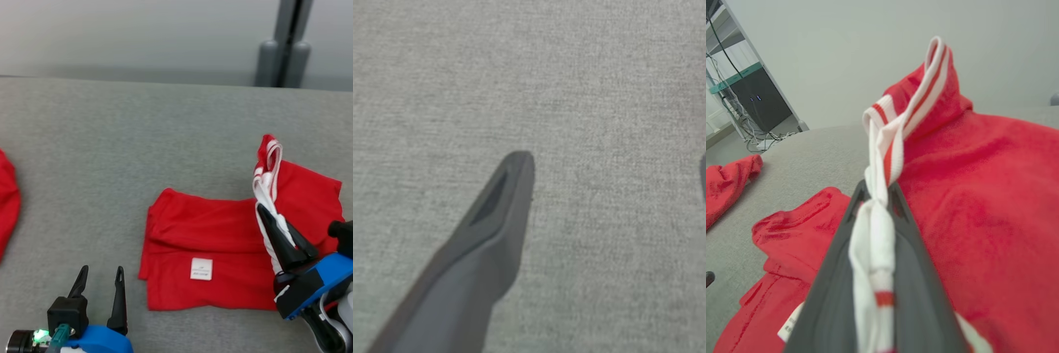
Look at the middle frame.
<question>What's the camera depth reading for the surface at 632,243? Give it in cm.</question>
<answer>About 13.0 centimeters from the camera.</answer>
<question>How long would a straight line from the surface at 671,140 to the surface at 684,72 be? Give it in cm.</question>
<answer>Straight line: 3.9 centimeters.</answer>
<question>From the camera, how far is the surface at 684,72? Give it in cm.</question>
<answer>I'd estimate 17.0 centimeters.</answer>
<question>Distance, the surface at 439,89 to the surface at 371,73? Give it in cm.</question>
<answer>roughly 3.3 centimeters</answer>
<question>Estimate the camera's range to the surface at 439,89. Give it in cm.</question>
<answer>I'd estimate 18.2 centimeters.</answer>
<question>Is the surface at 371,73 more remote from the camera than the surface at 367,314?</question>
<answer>yep</answer>
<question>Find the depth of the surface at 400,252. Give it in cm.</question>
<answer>Depth: 14.2 centimeters.</answer>
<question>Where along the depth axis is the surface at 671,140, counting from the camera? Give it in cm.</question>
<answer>Around 15.0 centimeters.</answer>
